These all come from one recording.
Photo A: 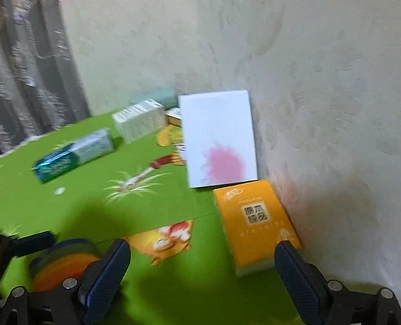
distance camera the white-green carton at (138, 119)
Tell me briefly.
I'd say 290 mm.
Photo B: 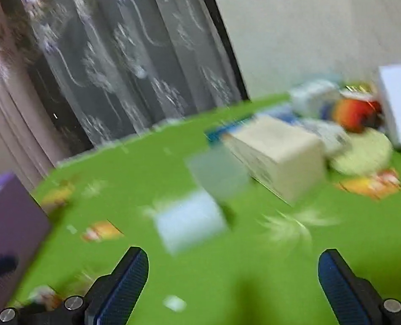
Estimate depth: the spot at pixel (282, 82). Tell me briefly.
The spot at pixel (282, 82) sits about 475 mm away.
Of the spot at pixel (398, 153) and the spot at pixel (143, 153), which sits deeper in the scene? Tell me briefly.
Farther: the spot at pixel (143, 153)
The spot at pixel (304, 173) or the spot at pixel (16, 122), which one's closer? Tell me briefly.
Should be the spot at pixel (304, 173).
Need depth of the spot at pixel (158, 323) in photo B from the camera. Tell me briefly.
194 mm from the camera.
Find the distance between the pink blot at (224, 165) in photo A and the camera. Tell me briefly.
I'd say 196 mm.
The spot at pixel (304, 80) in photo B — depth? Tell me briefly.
About 462 mm.
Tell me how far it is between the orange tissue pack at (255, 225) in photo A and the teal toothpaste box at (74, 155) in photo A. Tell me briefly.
~254 mm
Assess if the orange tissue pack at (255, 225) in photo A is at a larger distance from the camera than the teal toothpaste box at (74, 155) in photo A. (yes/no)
No.
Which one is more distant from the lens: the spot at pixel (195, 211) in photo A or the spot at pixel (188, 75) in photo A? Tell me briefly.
The farther one is the spot at pixel (188, 75) in photo A.
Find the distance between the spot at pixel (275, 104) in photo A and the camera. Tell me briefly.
Around 149 mm.
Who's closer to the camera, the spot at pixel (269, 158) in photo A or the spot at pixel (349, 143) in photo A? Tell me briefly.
The spot at pixel (349, 143) in photo A sits closer.
